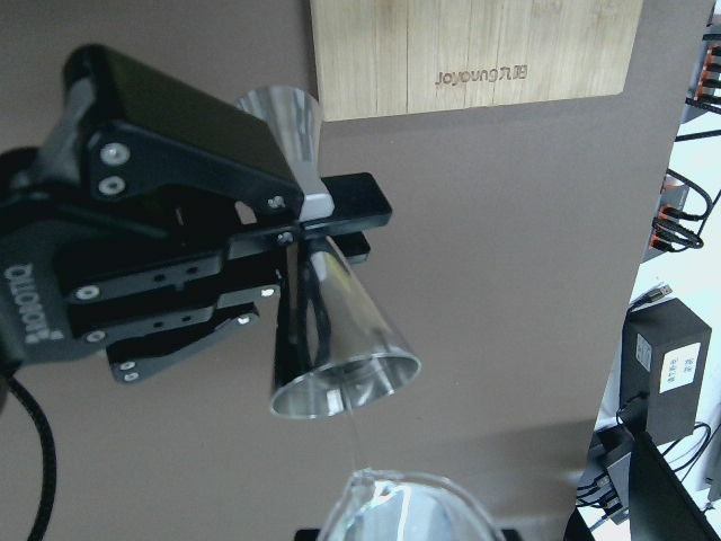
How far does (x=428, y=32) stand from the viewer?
1.180 feet

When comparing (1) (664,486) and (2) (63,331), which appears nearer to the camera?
(2) (63,331)

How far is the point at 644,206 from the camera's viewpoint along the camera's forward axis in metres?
0.494

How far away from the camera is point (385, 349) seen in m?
0.148

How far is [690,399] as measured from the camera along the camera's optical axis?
0.742 m

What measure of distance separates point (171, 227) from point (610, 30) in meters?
0.369

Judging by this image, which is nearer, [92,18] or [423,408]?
[92,18]

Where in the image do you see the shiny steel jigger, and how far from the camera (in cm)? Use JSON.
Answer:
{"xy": [345, 338], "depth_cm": 14.8}

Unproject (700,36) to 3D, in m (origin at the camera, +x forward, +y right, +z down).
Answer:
(0.410, 0.268, -0.184)

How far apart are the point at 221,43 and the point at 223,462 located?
0.446 metres

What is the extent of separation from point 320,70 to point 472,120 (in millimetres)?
131

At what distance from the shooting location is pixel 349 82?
37.0cm

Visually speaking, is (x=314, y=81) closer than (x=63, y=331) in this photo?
No

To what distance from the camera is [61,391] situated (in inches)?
19.53

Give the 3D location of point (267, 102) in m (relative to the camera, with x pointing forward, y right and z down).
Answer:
(0.196, -0.035, -0.063)

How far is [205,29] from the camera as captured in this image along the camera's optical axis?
1.150ft

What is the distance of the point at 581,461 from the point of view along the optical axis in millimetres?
718

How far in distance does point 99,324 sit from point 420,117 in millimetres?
319
